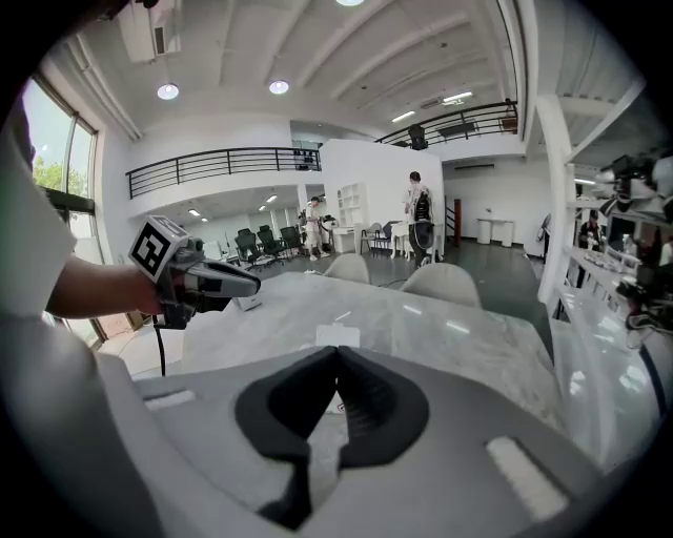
Point 421,323 — depth? (in cm) Answer in JSON. Answer: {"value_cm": 41}
Report the depth value at point 411,209. (in cm) Answer in JSON. Answer: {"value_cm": 255}
Does point 365,224 sit beyond the 1000 cm mark from the camera? Answer in JSON. Answer: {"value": false}
Along the viewing direction, how far away is point 225,324? (in cm) Answer in JSON. Answer: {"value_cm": 50}
From where this photo was taken, how far away is point 335,227? (in cm) Answer in JSON. Answer: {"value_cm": 450}
Tell me if point 274,192 is beyond 1100 cm from the camera. Answer in JSON. Answer: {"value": false}
quick q: point 384,200 under 600 cm from the cam? Answer in JSON. Answer: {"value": true}
Between point 365,224 and point 384,200, how far is it? (in cm) Answer in JSON. Answer: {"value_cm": 87}
